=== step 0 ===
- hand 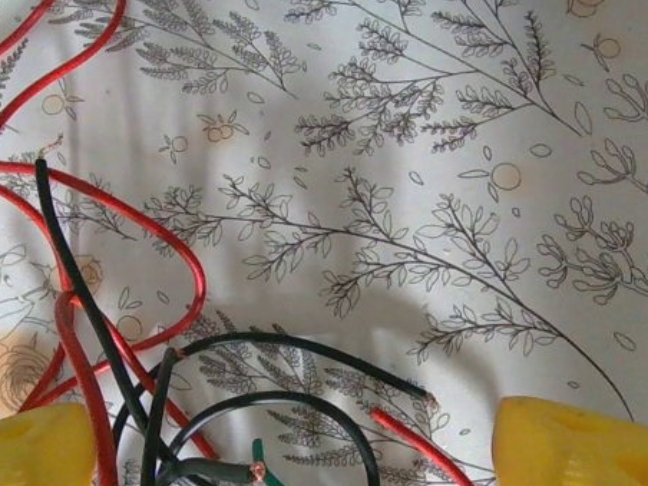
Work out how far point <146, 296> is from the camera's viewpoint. 7.2 inches
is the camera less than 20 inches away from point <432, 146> yes
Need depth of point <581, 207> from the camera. 6.9 inches
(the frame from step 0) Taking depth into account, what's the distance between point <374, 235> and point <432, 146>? 1.4 inches
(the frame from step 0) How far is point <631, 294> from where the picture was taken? 6.7 inches
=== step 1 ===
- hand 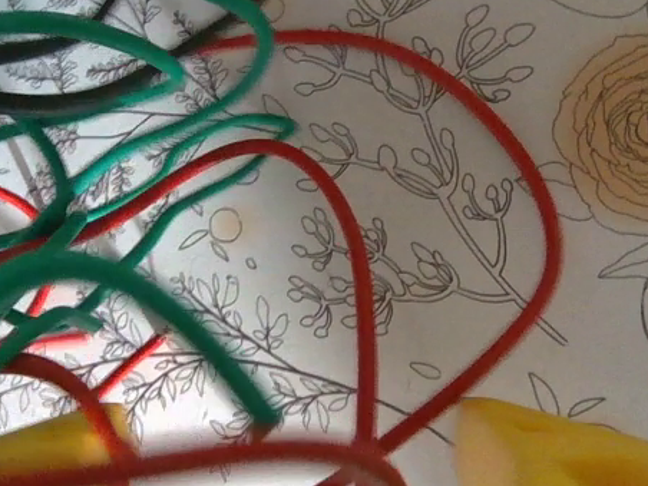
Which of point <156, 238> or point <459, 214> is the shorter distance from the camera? point <459, 214>
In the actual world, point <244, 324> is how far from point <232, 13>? 3.1 inches
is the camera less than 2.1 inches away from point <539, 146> no
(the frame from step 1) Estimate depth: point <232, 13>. 5.4 inches
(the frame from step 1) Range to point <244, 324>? 5.5 inches
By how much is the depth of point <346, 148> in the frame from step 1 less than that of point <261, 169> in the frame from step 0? 2.2 inches
